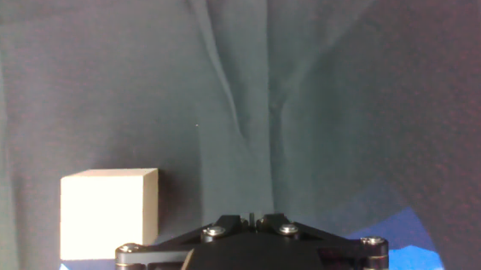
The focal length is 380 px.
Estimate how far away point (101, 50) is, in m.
0.352
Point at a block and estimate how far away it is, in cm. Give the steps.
Location: (108, 213)
Opposite edges: (60, 214), (158, 214)
Size in the image = 158 - 60 = 98 px
Actual size ≈ 7.7 cm
Distance from the camera = focal length * actual size / size in the image = 380 * 7.7 / 98 = 29.9 cm
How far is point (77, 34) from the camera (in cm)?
35.2
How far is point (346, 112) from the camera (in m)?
0.363
